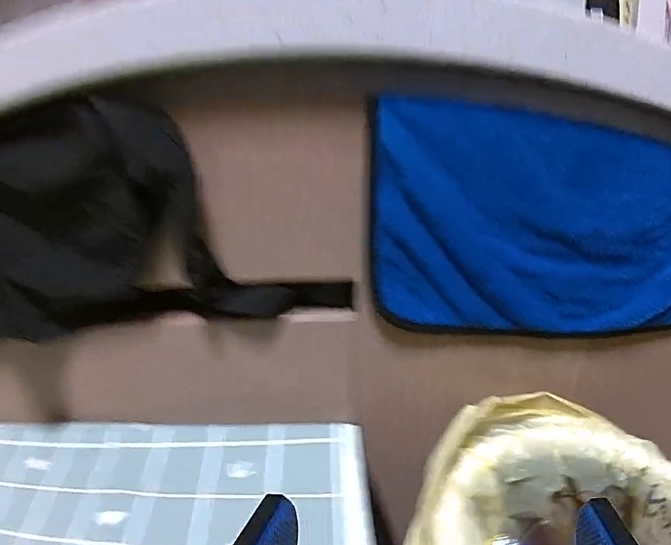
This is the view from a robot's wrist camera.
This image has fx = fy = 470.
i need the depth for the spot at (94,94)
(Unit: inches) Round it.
around 11 in

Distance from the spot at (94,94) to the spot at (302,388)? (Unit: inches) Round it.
around 11 in

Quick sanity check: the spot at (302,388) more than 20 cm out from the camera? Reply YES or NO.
YES

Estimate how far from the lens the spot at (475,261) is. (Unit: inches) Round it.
around 13 in

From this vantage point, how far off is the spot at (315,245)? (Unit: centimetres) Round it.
around 34 cm

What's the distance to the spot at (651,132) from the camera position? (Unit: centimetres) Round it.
around 30 cm

